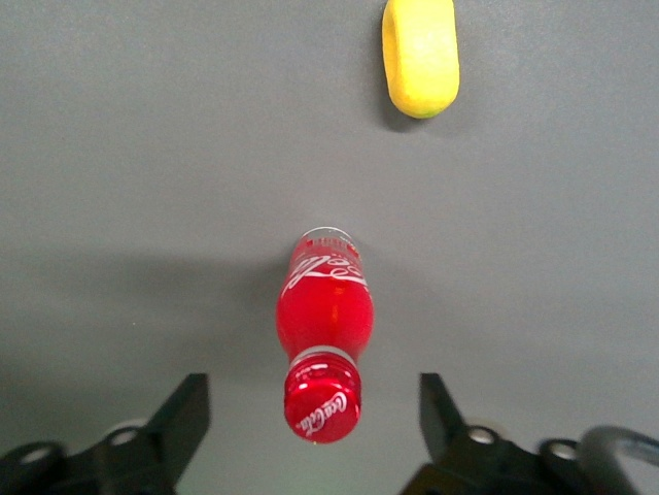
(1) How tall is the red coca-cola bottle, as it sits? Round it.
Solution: 0.19 meters.
